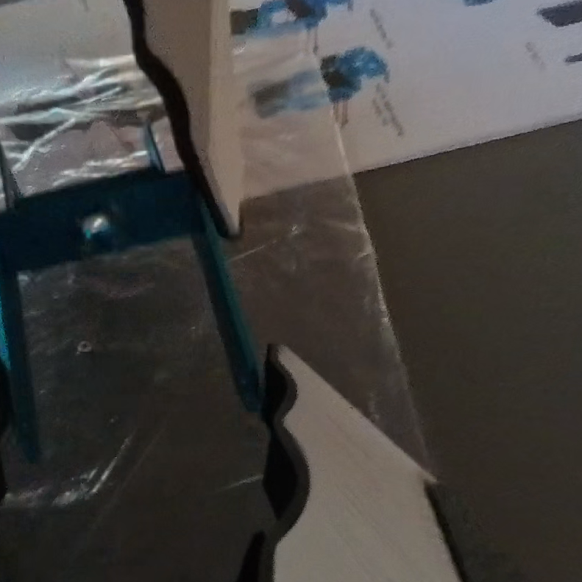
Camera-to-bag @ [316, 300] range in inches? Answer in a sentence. From the lens, the bag @ [316, 300] is about 8.2 in away.
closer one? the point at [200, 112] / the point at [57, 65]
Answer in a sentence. Between the point at [200, 112] and the point at [57, 65], the one that comes first in depth is the point at [200, 112].
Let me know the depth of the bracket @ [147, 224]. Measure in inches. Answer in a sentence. The estimated depth of the bracket @ [147, 224] from the camera is 6.5 in.
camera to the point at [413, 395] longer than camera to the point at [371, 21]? Nope.
